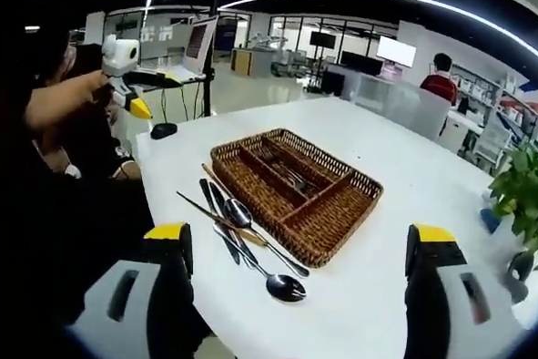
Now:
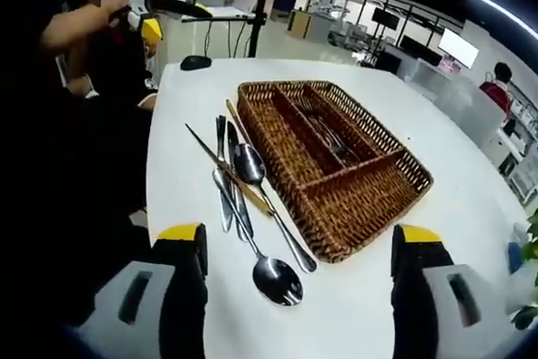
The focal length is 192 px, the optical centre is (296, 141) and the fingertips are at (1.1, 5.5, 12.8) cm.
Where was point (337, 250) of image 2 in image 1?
[318, 255]
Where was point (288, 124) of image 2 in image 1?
[257, 174]
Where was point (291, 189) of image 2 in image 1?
[274, 223]
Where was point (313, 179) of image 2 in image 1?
[288, 212]
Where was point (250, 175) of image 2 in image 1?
[242, 221]
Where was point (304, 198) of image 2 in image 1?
[285, 228]
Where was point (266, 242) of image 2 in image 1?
[268, 265]
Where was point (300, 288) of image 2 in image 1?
[303, 288]
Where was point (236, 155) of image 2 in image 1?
[227, 209]
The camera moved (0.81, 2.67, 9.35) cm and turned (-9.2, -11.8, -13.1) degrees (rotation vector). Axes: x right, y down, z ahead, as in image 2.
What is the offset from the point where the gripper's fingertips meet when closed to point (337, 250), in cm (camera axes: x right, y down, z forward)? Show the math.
In image 1: (318, 255)
Lens distortion: too large to triangulate
Depth by eye ~ 16.8 cm
Right of the camera ~ 4.1 cm
Down from the camera ~ 11.0 cm
From the fingertips = (right, down, depth) - fingertips = (4.1, 11.0, 16.8) - (1.1, 5.5, 12.8) = (3.0, 5.5, 4.0) cm
If I closed now, would that point be between the fingertips? no
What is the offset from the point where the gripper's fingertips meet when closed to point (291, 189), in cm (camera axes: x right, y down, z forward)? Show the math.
In image 1: (274, 223)
Lens distortion: too large to triangulate
Depth by eye ~ 22.4 cm
Right of the camera = (x - centre x) * depth / focal length = (291 - 296) * 22.4 / 192 = -0.6 cm
Down from the camera = (y - centre y) * depth / focal length = (189 - 141) * 22.4 / 192 = 5.6 cm
From the fingertips = (right, down, depth) - fingertips = (-0.6, 5.6, 22.4) - (1.1, 5.5, 12.8) = (-1.7, 0.1, 9.6) cm
If I closed now, would that point be between the fingertips? no
